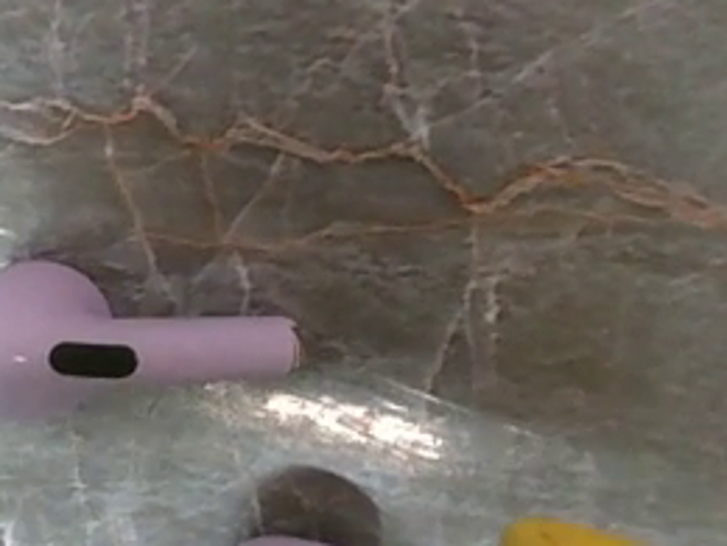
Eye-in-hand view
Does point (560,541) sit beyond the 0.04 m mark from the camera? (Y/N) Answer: Y
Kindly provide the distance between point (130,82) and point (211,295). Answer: 0.02 m
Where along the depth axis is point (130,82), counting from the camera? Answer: 0.10 m
